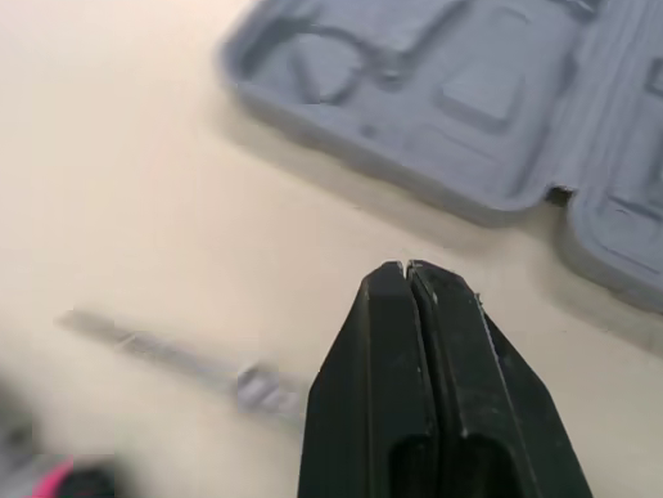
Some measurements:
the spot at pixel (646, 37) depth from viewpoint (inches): 6.8
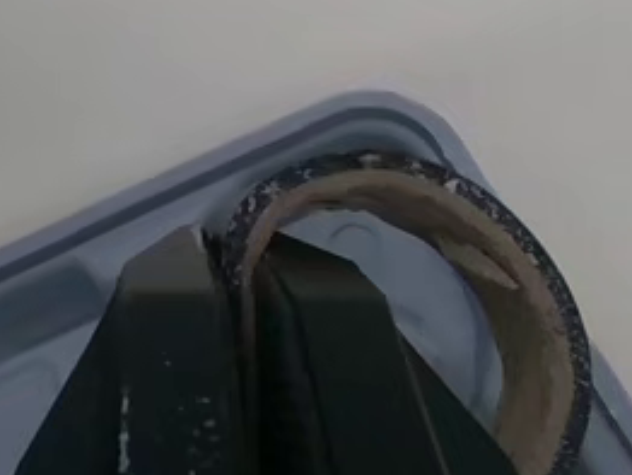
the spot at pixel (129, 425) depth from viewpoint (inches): 2.5
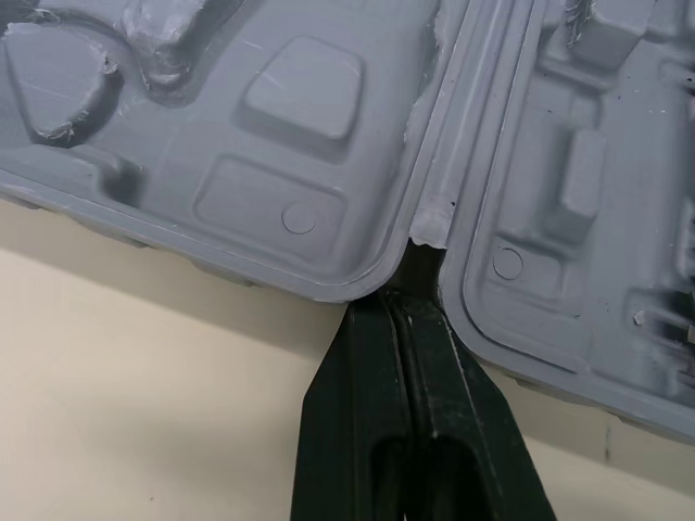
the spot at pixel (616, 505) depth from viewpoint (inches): 3.8
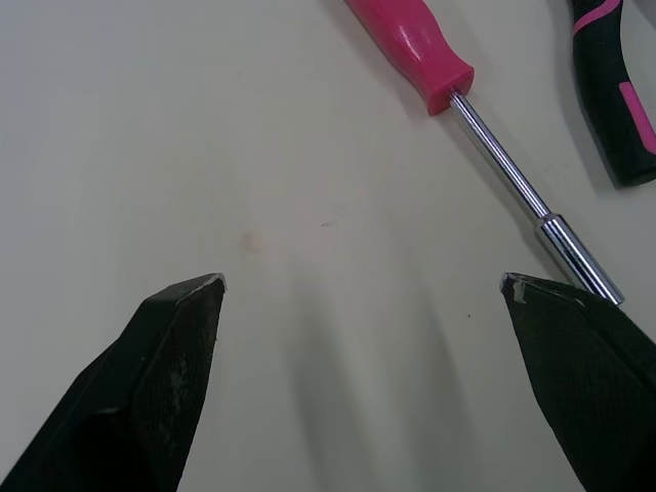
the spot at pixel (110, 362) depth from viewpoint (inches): 2.4
